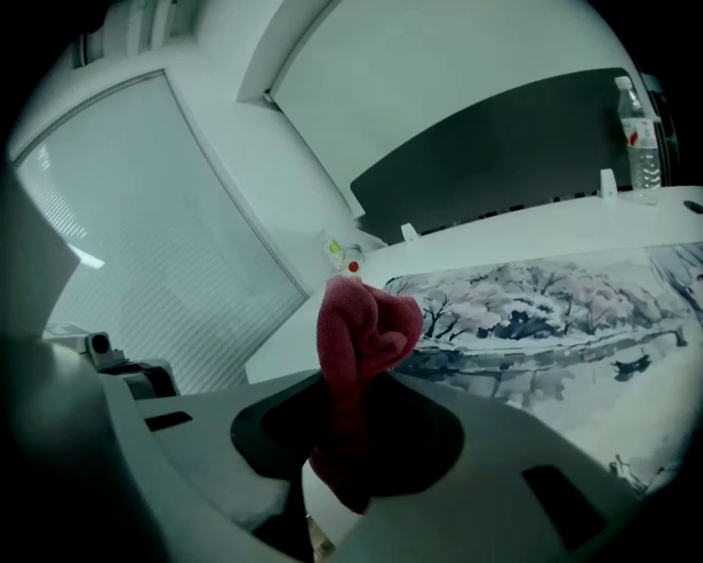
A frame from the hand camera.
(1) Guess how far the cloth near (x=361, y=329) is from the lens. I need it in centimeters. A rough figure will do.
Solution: Depth: 9cm.
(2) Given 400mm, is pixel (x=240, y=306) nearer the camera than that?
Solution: No.
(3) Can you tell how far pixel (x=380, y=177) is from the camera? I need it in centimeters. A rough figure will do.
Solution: It's roughly 42cm from the lens.
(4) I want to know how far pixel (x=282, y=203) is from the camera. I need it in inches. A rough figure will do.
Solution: That's 24in.
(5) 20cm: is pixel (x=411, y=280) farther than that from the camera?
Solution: Yes.
